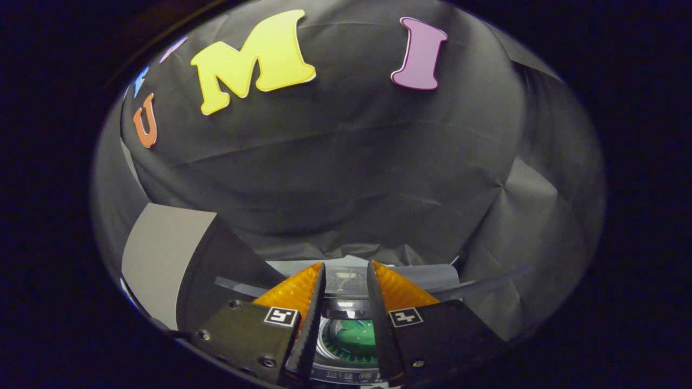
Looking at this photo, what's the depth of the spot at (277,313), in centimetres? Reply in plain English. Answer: It's roughly 6.1 centimetres from the lens.
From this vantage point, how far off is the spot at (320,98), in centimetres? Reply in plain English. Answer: Roughly 35.4 centimetres from the viewpoint.
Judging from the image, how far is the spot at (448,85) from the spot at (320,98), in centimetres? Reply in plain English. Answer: It's about 35.2 centimetres.
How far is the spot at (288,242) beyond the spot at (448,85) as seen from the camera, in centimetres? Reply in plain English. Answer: The gap is 74.7 centimetres.
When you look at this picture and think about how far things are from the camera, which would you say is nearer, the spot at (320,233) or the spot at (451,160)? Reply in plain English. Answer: It looks like the spot at (451,160) is nearer.
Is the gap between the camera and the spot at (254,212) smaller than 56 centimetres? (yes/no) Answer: No.
